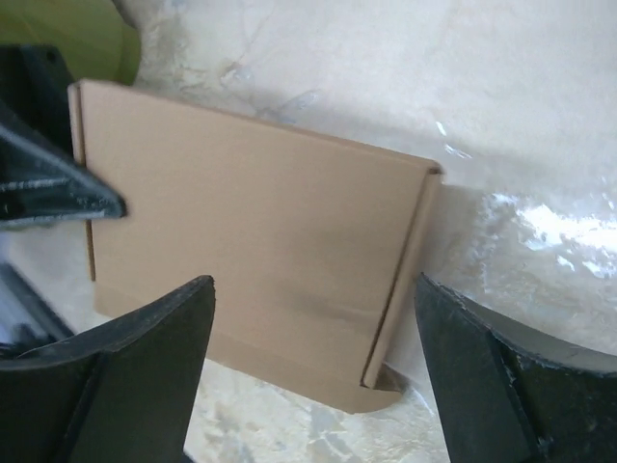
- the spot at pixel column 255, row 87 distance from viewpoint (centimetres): 33.3
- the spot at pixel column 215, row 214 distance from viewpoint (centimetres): 20.9
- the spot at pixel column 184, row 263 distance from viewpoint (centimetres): 22.7
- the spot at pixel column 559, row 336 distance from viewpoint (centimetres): 19.7
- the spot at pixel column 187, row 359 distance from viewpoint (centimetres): 11.7
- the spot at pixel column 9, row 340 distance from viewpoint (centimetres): 54.0
